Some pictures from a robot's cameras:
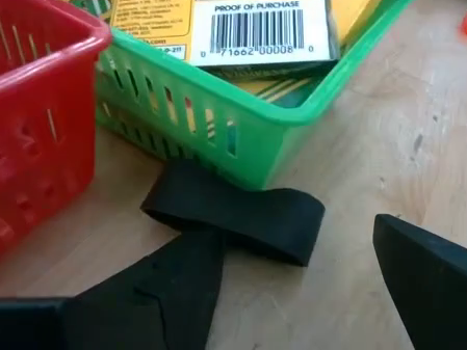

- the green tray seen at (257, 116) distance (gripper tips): 1.9 inches
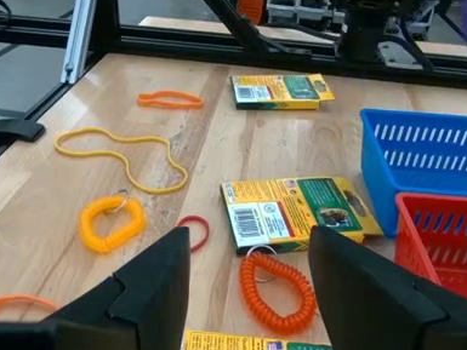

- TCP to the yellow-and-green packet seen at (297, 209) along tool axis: 7.2 inches
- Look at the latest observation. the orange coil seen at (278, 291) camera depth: 10.2 inches
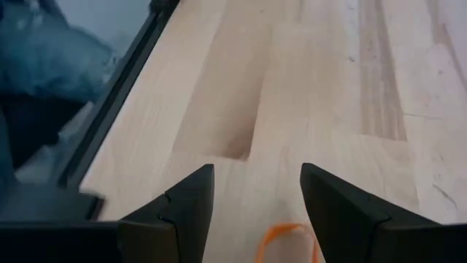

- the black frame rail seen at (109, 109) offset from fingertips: 3.8 inches to the left / 0.5 inches up / 2.4 inches forward
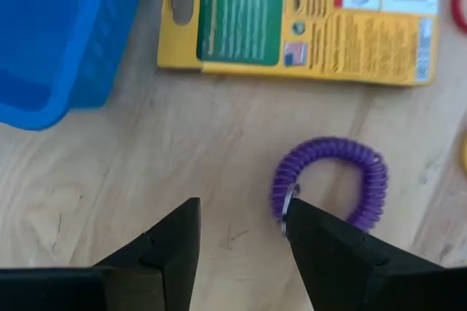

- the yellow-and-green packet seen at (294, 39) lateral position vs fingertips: 0.8 inches to the right
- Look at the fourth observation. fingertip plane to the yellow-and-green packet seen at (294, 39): 1.0 inches
